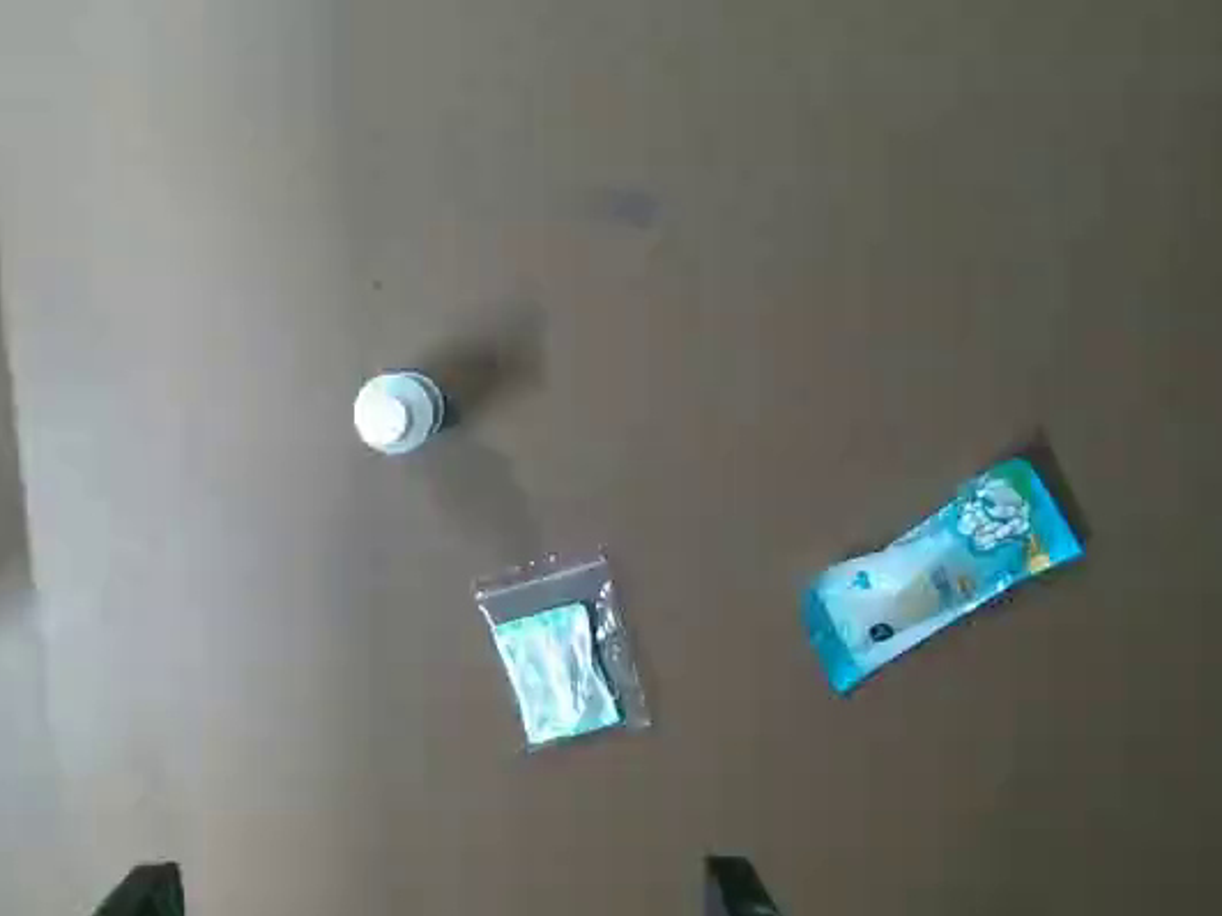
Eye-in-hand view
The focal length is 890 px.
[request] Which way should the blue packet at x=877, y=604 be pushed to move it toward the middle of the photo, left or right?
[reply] left
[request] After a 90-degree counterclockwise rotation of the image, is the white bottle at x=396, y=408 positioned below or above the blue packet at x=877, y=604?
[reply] below
